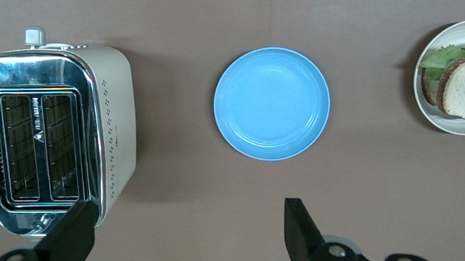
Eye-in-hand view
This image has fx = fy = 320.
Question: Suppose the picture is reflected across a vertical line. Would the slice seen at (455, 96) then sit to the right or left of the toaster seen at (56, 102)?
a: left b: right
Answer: a: left

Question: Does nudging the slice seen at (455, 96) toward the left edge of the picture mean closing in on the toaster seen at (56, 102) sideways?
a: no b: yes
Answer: b: yes

